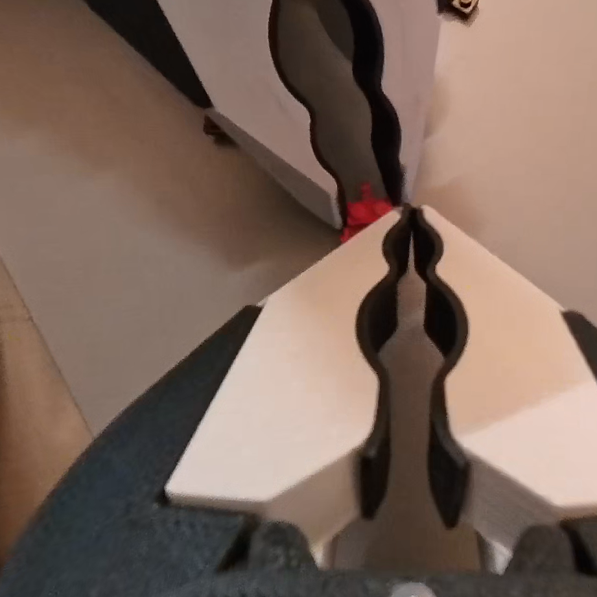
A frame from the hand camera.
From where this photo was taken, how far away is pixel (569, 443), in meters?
Depth: 0.066 m.
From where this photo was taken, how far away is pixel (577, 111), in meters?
Depth: 0.171 m.
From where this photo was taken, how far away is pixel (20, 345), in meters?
Depth: 0.247 m.
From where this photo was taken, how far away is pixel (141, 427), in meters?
Depth: 0.081 m.
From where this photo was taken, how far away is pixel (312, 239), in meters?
Depth: 0.187 m.
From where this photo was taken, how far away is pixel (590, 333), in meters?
Depth: 0.081 m.
